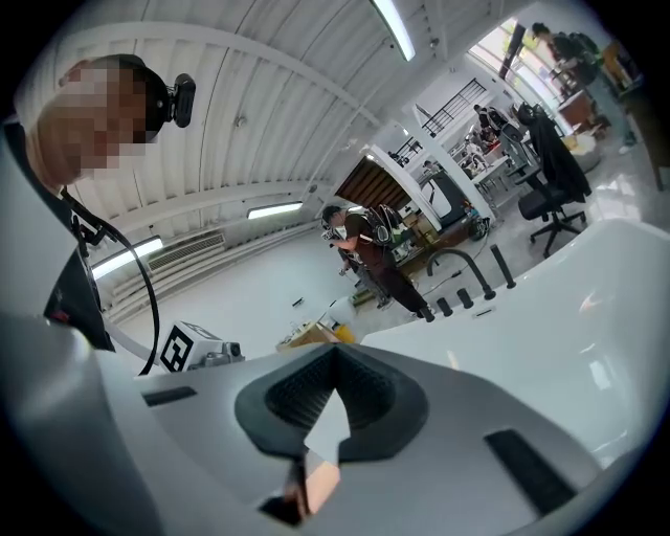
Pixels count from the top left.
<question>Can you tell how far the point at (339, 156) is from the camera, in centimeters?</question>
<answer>roughly 276.7cm</answer>
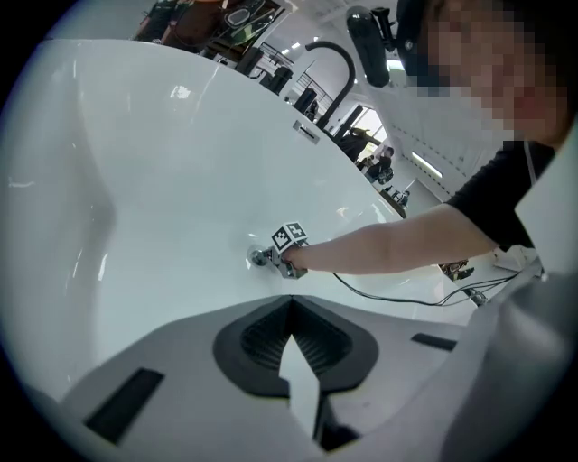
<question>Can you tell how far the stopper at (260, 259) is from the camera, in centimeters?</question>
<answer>roughly 47.2cm</answer>
